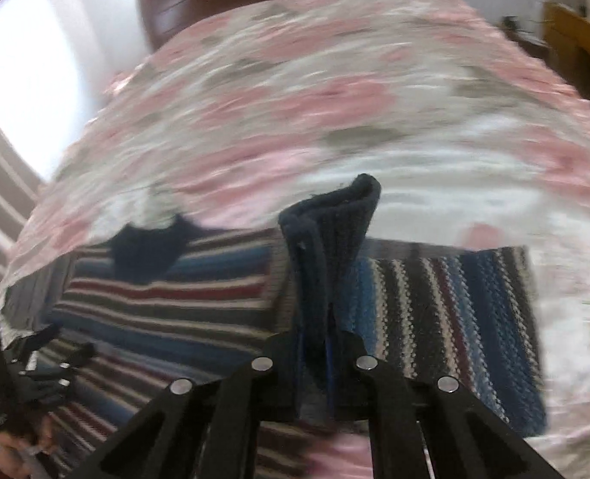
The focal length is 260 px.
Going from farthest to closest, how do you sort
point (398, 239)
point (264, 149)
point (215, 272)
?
point (264, 149) > point (215, 272) > point (398, 239)

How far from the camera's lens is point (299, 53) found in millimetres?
549

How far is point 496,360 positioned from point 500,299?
49 millimetres

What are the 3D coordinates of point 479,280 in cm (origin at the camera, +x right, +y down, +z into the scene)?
(14.5, 3.2, 16.9)

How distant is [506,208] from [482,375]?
0.524ft

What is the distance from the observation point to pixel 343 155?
0.30 m

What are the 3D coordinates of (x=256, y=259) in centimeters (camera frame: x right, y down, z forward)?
(-3.8, 2.0, 25.9)

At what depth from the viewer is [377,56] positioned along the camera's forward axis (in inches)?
17.60

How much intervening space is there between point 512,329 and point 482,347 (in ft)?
0.09

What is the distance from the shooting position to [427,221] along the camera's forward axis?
21.9 cm

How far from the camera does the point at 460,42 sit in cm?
42.7

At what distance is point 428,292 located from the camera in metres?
0.18

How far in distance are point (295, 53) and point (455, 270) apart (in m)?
0.64

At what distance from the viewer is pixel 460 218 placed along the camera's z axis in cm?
20.7

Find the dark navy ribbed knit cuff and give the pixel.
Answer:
(334, 232)

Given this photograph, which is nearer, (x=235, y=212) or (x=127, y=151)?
(x=235, y=212)

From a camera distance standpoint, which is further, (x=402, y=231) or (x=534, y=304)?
(x=402, y=231)

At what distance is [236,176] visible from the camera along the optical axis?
1.139 ft
